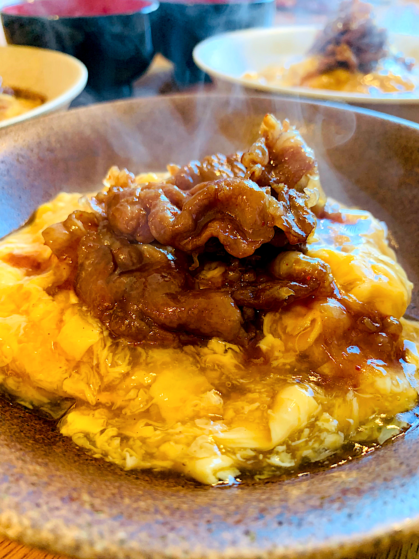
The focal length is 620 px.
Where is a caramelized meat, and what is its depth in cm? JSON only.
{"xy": [201, 246], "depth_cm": 20.7}
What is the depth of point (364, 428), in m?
0.20
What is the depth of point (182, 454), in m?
0.20
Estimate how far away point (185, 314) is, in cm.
20.7
